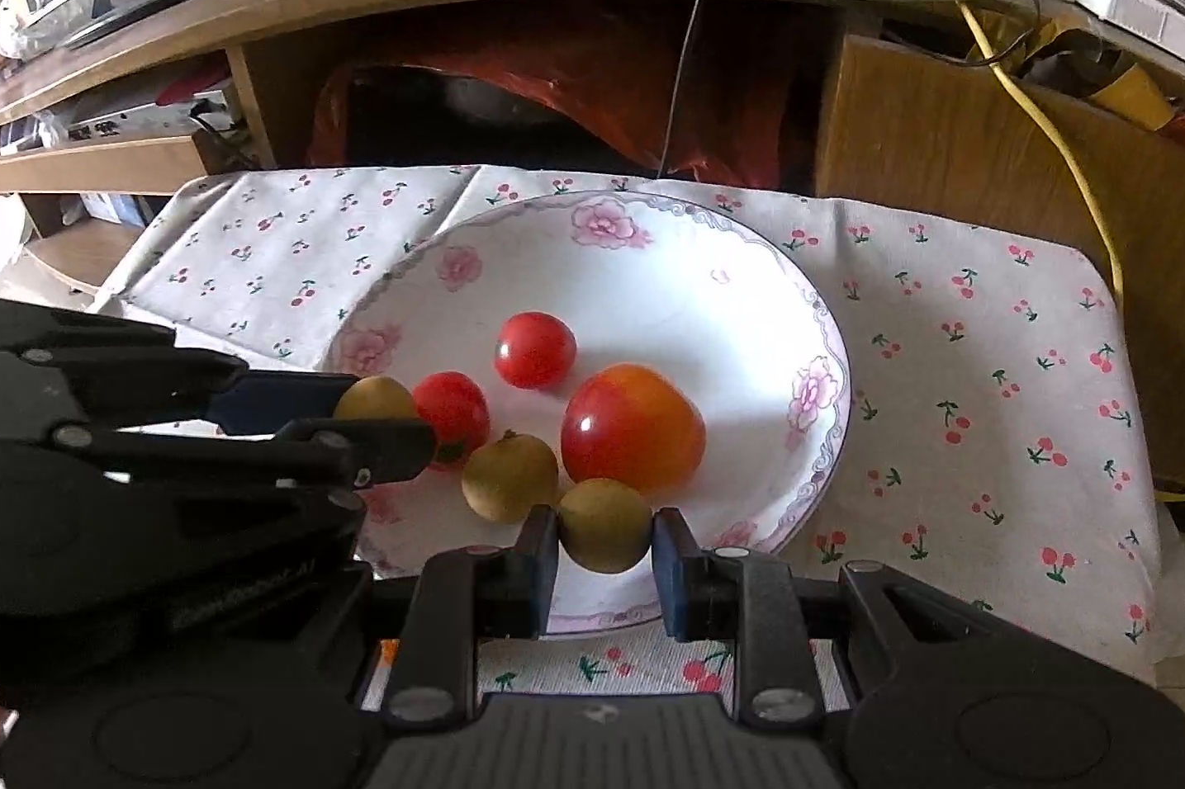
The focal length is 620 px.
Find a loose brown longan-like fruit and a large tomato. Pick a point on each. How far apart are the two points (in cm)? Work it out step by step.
Loose brown longan-like fruit: pixel (509, 475), depth ≈ 18.0 cm
Large tomato: pixel (633, 430), depth ≈ 17.1 cm
Gap across the image ≈ 3.9 cm
Depth gap = 18.0 - 17.1 = 0.9 cm
Distance = √(gap across the image² + depth gap²) = √(3.9² + 0.9²) = 4.0 cm
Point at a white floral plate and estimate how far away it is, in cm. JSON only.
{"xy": [679, 269], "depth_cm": 24.6}
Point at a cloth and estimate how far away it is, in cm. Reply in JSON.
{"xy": [992, 385], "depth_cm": 21.1}
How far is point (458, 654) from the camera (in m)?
0.066
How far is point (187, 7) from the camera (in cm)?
39.5
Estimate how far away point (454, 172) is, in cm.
33.2
